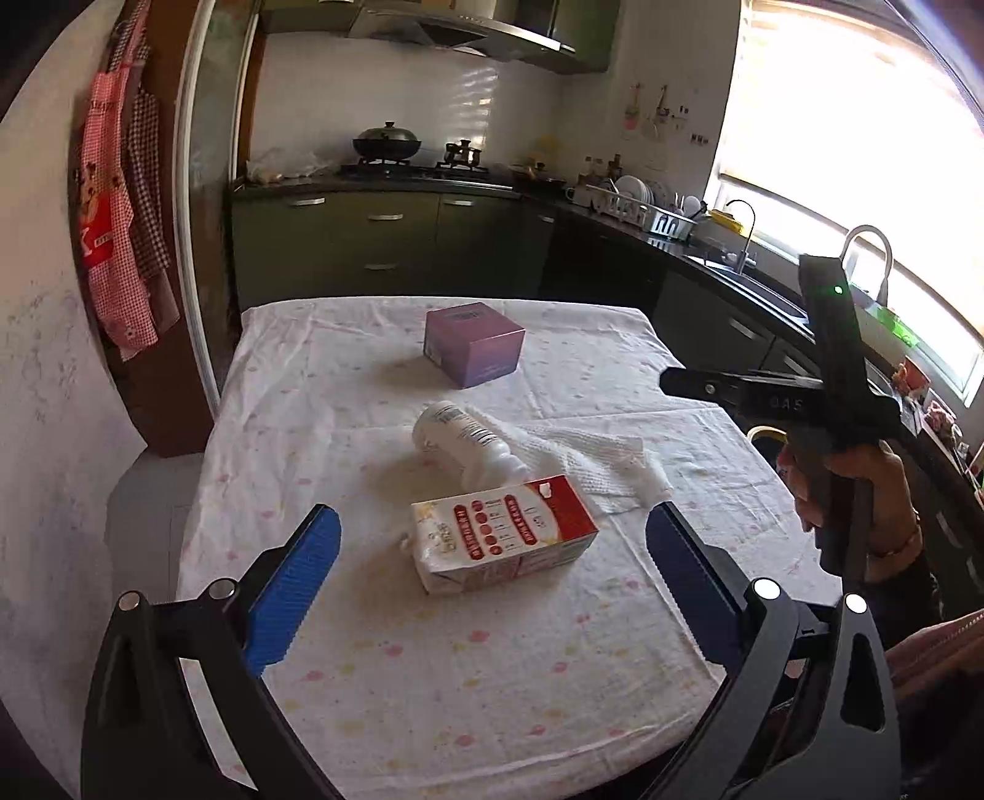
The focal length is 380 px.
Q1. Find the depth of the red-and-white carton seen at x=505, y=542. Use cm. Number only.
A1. 21.7

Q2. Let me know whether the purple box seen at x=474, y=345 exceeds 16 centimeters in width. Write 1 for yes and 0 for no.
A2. 0

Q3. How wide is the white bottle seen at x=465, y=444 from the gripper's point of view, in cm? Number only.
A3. 4.2

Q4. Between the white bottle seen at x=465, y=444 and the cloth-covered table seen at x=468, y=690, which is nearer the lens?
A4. cloth-covered table

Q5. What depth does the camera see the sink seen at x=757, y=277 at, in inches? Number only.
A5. 45.2

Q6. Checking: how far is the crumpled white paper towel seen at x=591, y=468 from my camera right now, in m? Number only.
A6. 0.306

